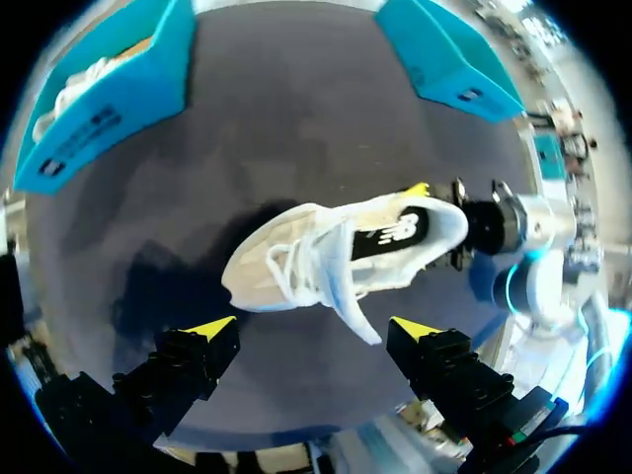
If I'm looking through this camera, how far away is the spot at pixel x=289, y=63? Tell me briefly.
Its depth is about 244 millimeters.
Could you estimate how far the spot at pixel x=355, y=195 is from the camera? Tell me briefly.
It's about 282 millimeters away.
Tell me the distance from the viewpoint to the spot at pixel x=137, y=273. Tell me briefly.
Maybe 216 millimeters.
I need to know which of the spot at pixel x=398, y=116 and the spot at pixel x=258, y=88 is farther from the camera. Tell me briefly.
It would be the spot at pixel x=398, y=116.
